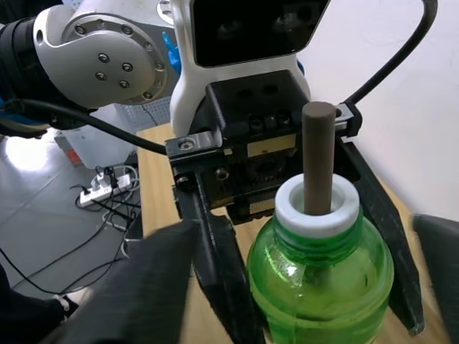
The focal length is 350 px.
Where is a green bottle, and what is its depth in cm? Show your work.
Pixel: (320, 270)
Opposite edges: (254, 298), (382, 240)
Size in the image = √((382 − 254)² + (298 − 240)²) = 141 px
True size ≈ 4.0 cm
Distance = focal length × true size ÷ size in the image = 350 × 4.0 ÷ 141 = 9.9 cm
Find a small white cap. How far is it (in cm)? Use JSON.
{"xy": [332, 224], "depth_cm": 8.4}
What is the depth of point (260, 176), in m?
0.15
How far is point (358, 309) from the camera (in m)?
0.09
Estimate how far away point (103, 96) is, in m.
0.21
